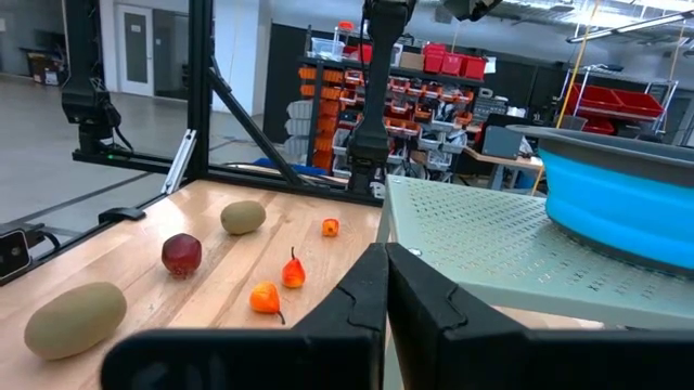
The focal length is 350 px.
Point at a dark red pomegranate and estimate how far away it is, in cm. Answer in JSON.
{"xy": [181, 249], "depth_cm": 40.8}
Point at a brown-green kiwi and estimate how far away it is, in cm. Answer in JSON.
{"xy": [78, 319], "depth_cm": 28.3}
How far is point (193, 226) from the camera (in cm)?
55.0
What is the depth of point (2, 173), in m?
2.712
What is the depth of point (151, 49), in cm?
475.6
